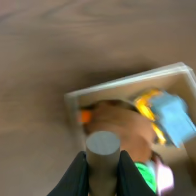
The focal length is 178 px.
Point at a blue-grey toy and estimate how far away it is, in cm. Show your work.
Position in the image: (173, 117)
Endpoints: (150, 90), (184, 142)
Apparent span = sqrt((184 - 150)^2 + (142 - 90)^2) = 62 px
Physical span: about 9.5 cm
Depth = focal length * physical span / apparent span = 178 * 9.5 / 62 = 27.3 cm
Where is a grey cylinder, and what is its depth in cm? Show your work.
Position in the image: (102, 148)
Endpoints: (87, 163), (117, 163)
Apparent span = 117 - 87 = 30 px
Physical span: about 1.3 cm
Depth = focal length * physical span / apparent span = 178 * 1.3 / 30 = 7.7 cm
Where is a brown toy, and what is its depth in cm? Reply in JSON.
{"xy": [122, 124], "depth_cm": 24.3}
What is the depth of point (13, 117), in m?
0.318
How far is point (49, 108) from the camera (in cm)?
33.0
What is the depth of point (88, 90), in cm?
24.7
